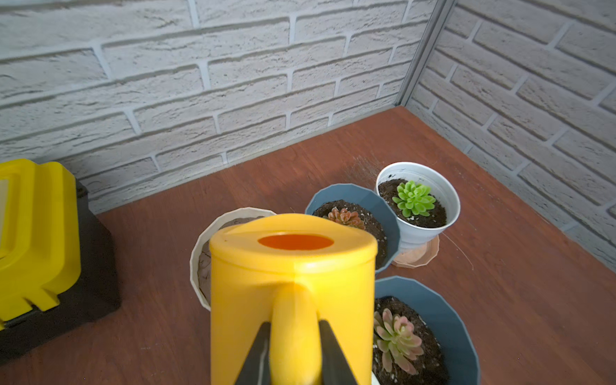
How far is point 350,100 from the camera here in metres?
0.665

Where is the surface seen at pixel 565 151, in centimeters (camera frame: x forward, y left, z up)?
(52.3, -53.7, 8.0)

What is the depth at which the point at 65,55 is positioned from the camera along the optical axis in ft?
0.953

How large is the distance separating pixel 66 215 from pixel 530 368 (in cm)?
67.4

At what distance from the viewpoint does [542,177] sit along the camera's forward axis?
0.569 meters

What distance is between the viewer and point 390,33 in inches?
23.22

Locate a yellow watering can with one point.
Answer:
(293,269)

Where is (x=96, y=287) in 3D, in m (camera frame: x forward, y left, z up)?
(0.284, 0.269, -0.113)

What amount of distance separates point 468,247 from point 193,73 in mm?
595

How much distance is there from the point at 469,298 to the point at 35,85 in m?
0.718

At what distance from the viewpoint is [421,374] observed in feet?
0.921

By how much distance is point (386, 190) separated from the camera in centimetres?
41.7

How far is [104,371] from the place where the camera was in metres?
0.300

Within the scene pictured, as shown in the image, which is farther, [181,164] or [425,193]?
[181,164]

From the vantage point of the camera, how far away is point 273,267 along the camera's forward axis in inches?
3.00

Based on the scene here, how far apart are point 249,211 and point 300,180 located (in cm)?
21.1

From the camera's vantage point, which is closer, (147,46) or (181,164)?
(147,46)
